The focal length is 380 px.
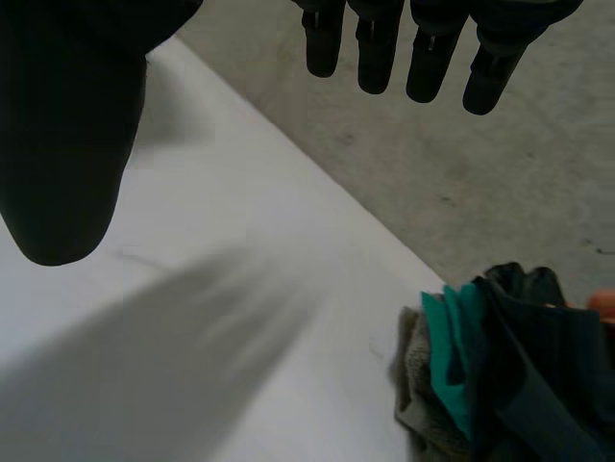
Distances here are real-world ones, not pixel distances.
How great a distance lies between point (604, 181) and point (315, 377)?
0.58m

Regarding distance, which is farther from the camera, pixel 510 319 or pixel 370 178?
pixel 370 178

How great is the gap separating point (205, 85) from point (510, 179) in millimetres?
523

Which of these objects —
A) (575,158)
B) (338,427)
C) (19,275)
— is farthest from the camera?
(575,158)

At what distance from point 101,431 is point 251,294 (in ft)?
0.47

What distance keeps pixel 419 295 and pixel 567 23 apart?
0.45 m

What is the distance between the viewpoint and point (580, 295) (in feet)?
2.06

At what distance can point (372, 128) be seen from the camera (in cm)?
66.7

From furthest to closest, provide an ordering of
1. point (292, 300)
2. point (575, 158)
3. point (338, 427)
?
point (575, 158) > point (292, 300) > point (338, 427)

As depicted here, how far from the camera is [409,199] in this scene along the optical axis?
0.68 metres

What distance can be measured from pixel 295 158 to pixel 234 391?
48.0 centimetres

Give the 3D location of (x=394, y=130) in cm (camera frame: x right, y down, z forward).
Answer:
(15.6, -16.9, 65.6)

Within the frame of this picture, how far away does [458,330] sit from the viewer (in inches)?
12.69

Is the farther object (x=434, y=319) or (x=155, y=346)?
(x=434, y=319)

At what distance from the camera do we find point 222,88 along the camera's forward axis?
26.54 inches

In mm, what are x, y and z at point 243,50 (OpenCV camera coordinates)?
(-113, -331, 703)

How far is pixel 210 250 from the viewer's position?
29.1 centimetres

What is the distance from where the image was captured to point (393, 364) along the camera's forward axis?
0.34 meters

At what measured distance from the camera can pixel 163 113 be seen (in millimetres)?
422

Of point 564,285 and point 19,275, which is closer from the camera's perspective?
point 19,275

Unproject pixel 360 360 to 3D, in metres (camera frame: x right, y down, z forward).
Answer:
(0.047, 0.109, 0.312)

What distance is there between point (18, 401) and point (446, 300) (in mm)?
354

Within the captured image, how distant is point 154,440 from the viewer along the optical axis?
0.537ft
